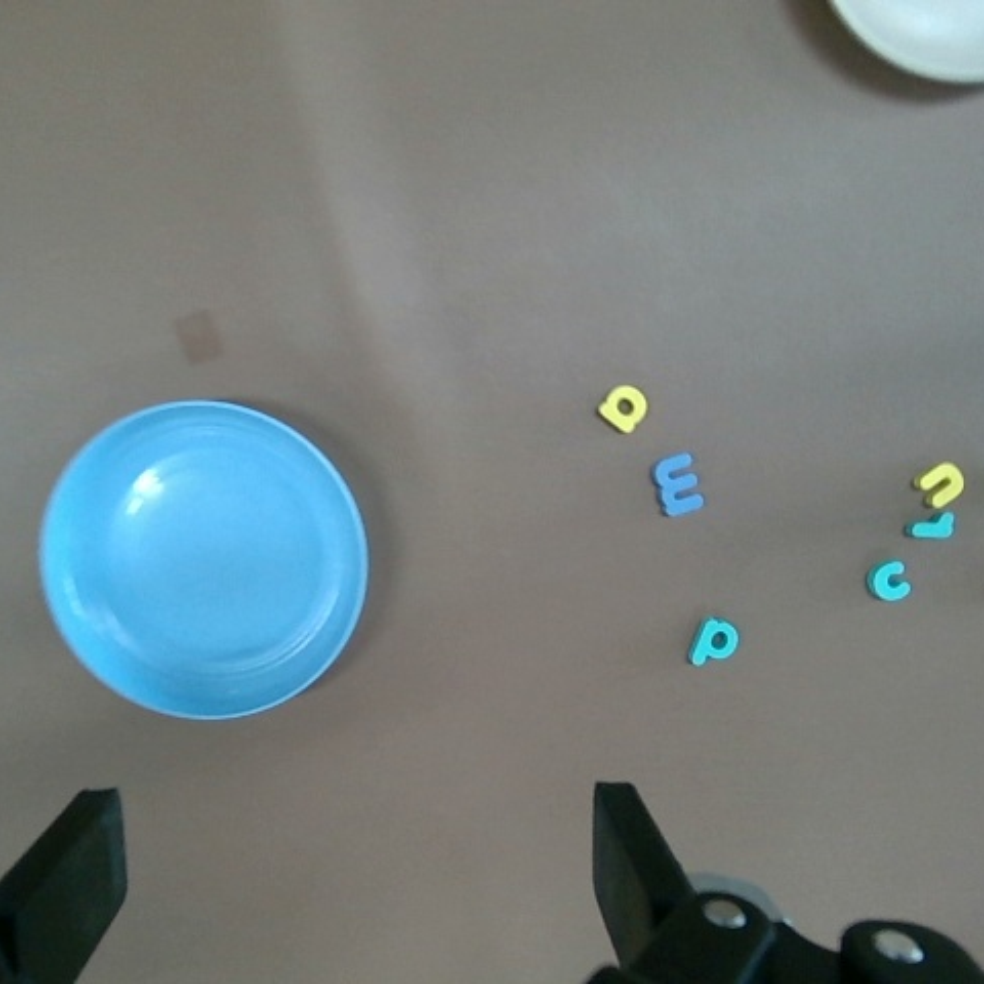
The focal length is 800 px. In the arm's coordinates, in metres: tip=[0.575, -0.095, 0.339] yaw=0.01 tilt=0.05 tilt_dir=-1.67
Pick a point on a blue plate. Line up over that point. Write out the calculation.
Blue plate: pixel (208, 554)
Spot straight below the gripper: (399, 525)
Gap right in the picture ≈ -0.121 m
Gap up in the picture ≈ -0.016 m
Picture right, in the arm's axes = (cos(yaw), sin(yaw)) = (cos(0.01), sin(0.01)) = (1.000, 0.010)
Picture up, in the arm's axes = (-sin(yaw), cos(yaw)) = (-0.010, 1.000)
Move = gap right × picture right + gap up × picture up = -0.121 × (1.000, 0.010) + (-0.016) × (-0.010, 1.000) = (-0.121, -0.017) m
Goal = tip + move = (0.575, -0.095) + (-0.121, -0.017) = (0.454, -0.112) m
Length of the move = √((-0.121)² + (-0.017)²) = 0.122 m
Lined up to begin with (within 0.02 m)? 0.122 ≥ 0.02, so no
